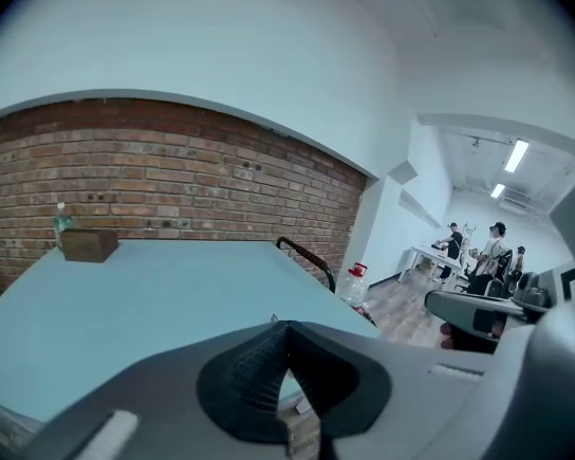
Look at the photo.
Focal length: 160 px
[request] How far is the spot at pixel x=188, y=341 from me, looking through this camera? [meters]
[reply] 0.266 m
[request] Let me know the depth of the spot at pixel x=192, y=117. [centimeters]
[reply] 61.3 cm
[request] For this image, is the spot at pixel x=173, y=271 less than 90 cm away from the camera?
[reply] yes
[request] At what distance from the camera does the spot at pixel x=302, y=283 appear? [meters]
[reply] 0.614 m
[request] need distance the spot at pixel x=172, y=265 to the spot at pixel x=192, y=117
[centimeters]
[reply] 67.9 cm
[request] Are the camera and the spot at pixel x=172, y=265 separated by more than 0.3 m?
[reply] yes
